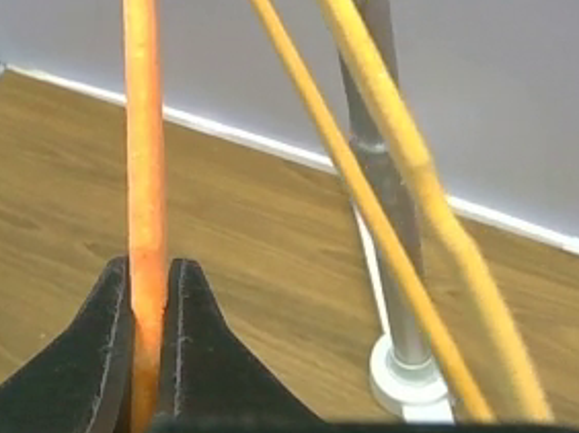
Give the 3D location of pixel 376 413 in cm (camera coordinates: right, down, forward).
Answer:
(5.6, 12.9, 54.9)

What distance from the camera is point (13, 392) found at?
0.084 meters

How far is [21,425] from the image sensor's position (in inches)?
2.93

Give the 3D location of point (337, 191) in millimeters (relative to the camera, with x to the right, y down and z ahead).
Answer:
(37, -20, 660)

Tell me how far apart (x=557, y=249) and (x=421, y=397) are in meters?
0.161

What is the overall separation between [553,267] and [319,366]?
179mm

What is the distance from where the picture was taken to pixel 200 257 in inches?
25.26

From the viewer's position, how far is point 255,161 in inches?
27.25

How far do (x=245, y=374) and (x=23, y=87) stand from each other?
76.9 cm

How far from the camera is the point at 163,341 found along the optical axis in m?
0.103

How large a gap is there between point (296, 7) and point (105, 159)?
0.812ft

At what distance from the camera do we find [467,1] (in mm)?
496

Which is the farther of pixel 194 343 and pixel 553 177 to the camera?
pixel 553 177

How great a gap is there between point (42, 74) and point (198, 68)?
21.7cm

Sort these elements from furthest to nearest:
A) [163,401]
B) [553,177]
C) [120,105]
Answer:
[120,105] → [553,177] → [163,401]

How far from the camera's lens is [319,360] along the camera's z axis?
0.577 metres

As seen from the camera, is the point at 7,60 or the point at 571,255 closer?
the point at 571,255

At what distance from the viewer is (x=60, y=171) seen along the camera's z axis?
2.364ft

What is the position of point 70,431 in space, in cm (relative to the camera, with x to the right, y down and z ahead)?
(-2.0, 2.0, 7.3)

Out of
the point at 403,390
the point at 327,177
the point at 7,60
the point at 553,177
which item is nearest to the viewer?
the point at 403,390

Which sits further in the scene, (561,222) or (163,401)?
(561,222)

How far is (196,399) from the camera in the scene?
0.276ft

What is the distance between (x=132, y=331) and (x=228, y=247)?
538mm
